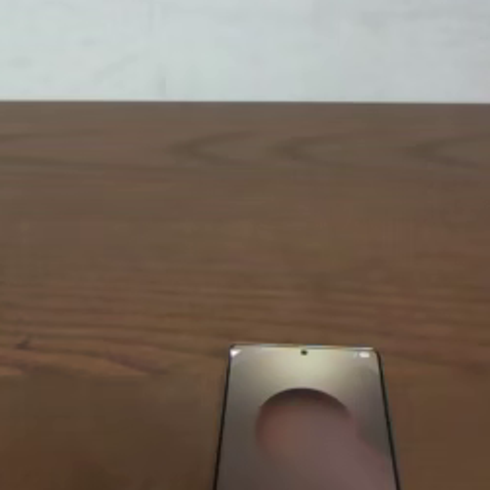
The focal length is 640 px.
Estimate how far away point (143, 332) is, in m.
0.34
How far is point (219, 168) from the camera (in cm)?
49.9
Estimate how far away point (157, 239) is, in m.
0.42
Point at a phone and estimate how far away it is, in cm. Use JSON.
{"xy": [303, 489], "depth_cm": 25.7}
